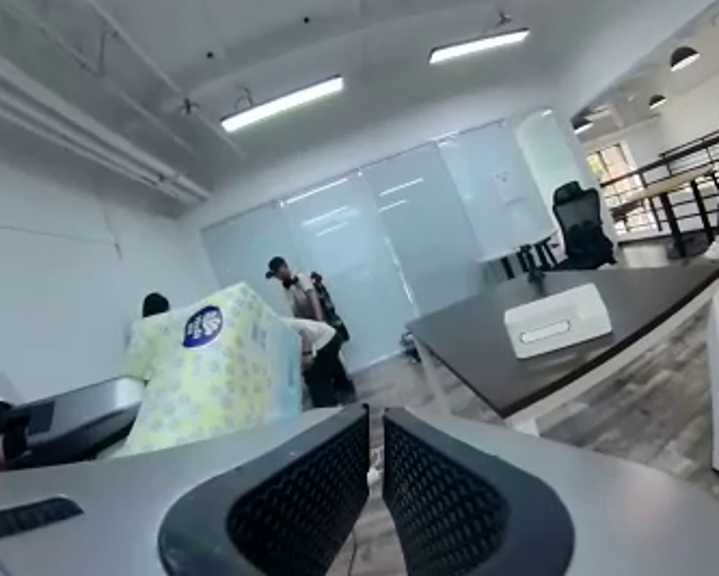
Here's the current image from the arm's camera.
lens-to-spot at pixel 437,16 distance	276cm
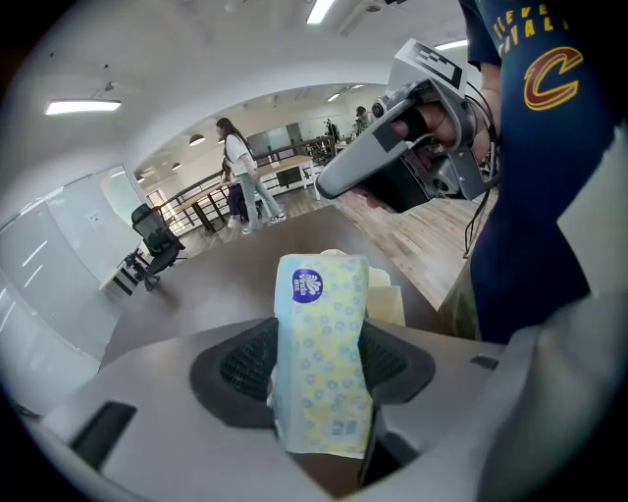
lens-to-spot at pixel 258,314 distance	30cm
